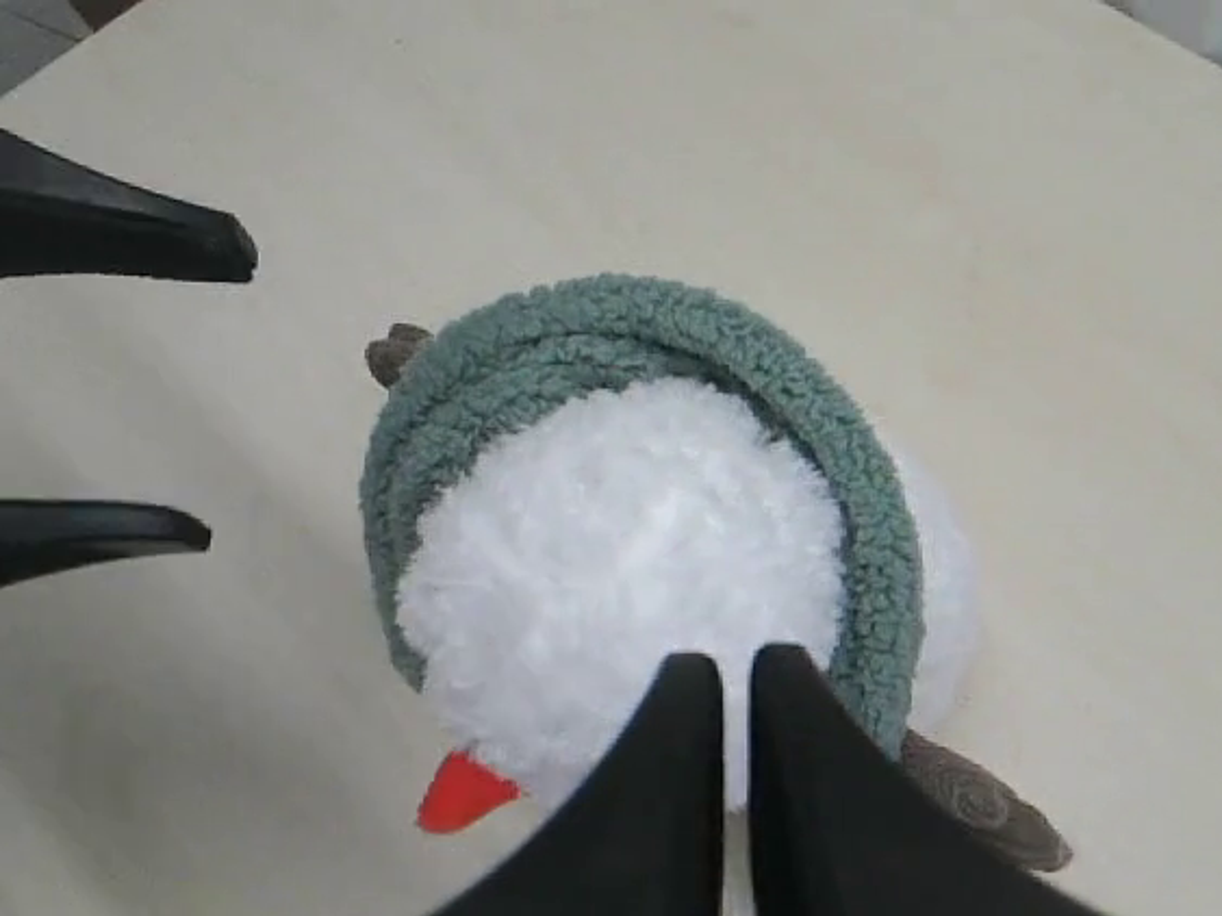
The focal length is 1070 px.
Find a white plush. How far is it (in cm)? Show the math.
Pixel: (624, 532)
Opposite edges: (400, 587), (839, 597)
Size in pixels = sqrt((839 - 400)^2 + (597 - 587)^2) = 439 px
Physical size ≈ 9.9 cm
Depth = focal length * physical size / size in pixels = 1070 * 9.9 / 439 = 24.1 cm
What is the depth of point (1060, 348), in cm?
43.7
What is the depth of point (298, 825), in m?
0.375
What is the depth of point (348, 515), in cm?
42.5
